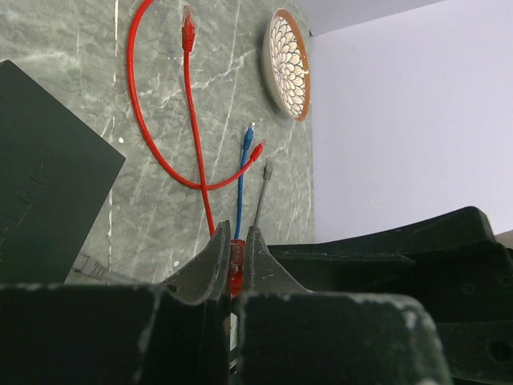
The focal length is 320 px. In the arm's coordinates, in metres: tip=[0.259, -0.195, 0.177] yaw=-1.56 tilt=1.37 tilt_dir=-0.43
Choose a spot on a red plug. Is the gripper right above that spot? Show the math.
Red plug: at (187, 24)
Spot straight below the gripper: (62, 237)
Offset right in the picture: about 0.115 m
Offset up in the picture: about 0.257 m
Picture right, in the arm's axes = (cos(yaw), sin(yaw)) = (cos(-1.56), sin(-1.56)) = (0.011, -1.000)
Picture up, in the arm's axes = (-sin(yaw), cos(yaw)) = (1.000, 0.011)
Move = offset right * picture right + offset up * picture up = 0.115 * (0.011, -1.000) + 0.257 * (1.000, 0.011) = (0.258, -0.112) m
New position = tip + move = (0.259, -0.195) + (0.258, -0.112) = (0.517, -0.307) m
Length of the move = sqrt(0.258^2 + (-0.112)^2) = 0.281 m
Lined up (within 0.02 m)? 0.281 >= 0.02, so no
